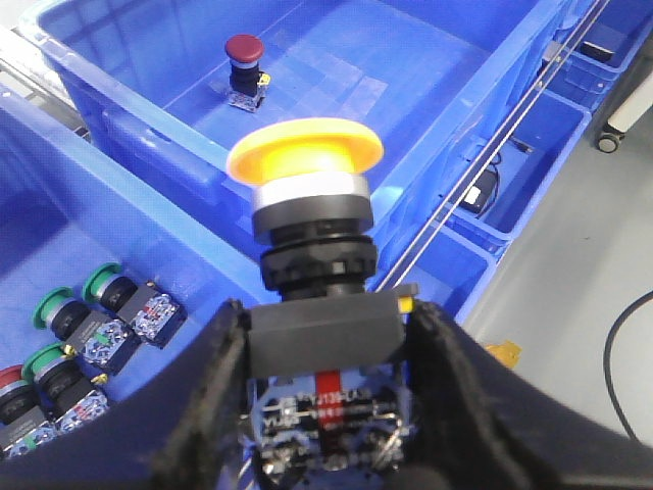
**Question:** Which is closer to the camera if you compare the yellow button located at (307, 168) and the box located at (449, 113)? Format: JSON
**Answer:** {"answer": "yellow button"}

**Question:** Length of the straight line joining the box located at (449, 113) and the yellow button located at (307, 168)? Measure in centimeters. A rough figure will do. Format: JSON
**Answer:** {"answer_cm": 27}

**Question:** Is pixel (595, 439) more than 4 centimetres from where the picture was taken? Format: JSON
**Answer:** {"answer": true}

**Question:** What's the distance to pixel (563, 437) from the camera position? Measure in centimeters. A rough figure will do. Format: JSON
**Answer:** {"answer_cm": 6}

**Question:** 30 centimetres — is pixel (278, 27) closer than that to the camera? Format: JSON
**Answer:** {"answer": false}

